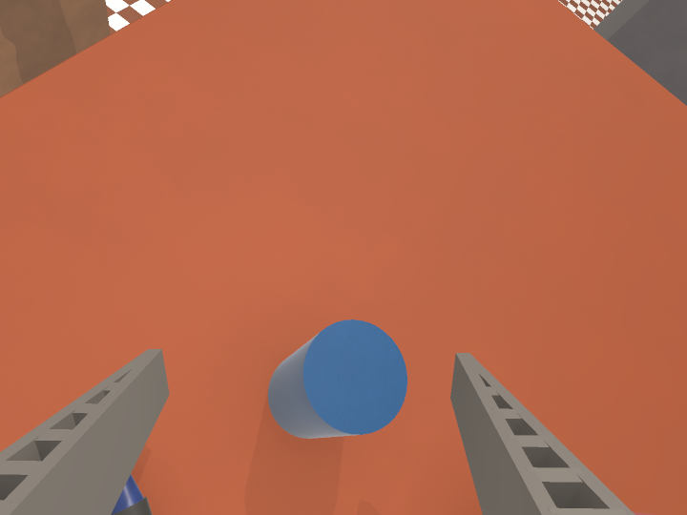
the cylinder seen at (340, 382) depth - 117 mm.
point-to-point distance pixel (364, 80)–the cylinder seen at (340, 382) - 176 mm.
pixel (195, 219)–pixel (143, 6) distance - 1111 mm.
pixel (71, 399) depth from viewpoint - 135 mm.
